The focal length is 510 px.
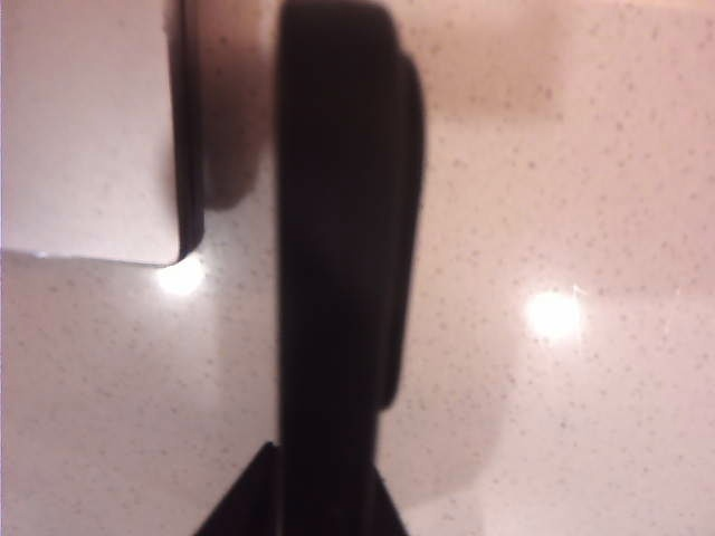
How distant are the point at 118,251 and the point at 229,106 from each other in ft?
0.130

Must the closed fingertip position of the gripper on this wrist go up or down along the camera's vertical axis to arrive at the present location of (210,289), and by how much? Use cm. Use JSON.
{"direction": "up", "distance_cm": 3.1}

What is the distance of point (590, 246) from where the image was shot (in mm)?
123

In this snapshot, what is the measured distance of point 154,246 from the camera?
0.341 feet

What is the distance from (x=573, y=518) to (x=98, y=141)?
0.551 ft

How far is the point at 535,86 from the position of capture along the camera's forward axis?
0.355 feet

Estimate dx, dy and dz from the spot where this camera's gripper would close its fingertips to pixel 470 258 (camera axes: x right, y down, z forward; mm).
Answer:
(35, -39, 30)

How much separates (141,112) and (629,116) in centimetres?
9.9

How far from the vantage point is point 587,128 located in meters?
0.111

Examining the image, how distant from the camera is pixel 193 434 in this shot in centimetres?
15.5

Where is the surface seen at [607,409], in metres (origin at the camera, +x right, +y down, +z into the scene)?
(0.068, 0.040, 0.142)

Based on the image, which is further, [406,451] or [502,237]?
[406,451]

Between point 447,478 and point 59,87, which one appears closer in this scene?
point 59,87

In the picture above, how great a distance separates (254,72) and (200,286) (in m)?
0.056

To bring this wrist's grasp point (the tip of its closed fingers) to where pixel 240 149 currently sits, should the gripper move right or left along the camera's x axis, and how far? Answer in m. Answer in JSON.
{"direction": "left", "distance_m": 0.020}

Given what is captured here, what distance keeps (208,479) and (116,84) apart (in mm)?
123

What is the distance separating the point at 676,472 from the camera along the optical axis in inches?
5.92

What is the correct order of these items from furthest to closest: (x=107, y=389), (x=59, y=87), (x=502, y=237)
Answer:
(x=107, y=389)
(x=502, y=237)
(x=59, y=87)

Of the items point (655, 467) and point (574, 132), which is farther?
point (655, 467)

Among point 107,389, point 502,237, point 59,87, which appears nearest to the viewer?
point 59,87

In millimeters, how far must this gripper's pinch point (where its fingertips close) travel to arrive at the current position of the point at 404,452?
64

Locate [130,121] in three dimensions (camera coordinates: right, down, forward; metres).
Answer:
(-0.043, -0.027, 0.094)

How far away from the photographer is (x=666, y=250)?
0.122 meters

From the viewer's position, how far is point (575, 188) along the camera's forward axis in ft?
0.384

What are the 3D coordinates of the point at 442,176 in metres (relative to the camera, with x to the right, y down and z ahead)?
(0.018, -0.021, 0.117)

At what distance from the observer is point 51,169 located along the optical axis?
3.89 inches
